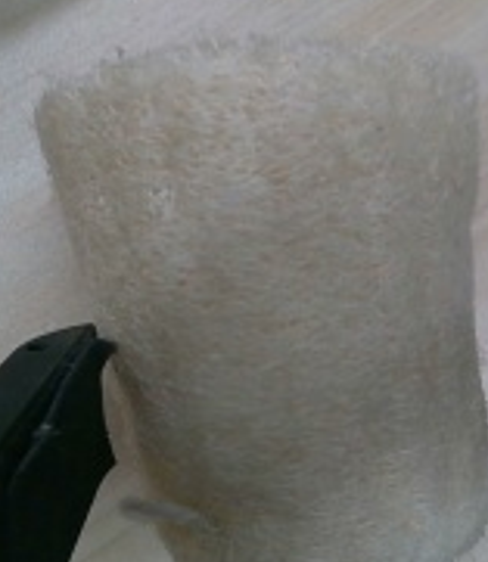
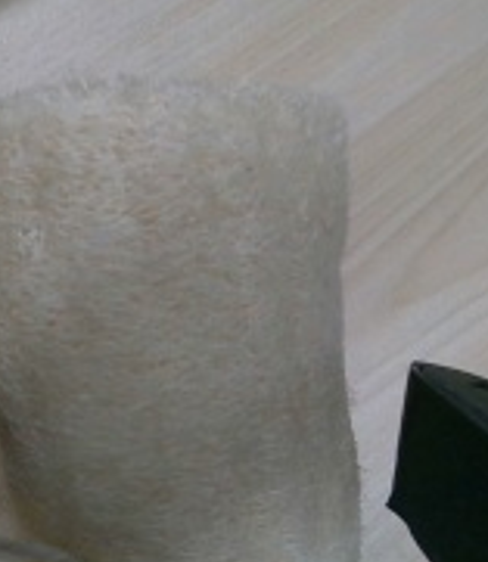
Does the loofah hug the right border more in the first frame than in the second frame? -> yes
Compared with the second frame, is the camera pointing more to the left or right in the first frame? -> left
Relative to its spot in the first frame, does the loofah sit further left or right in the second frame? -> left
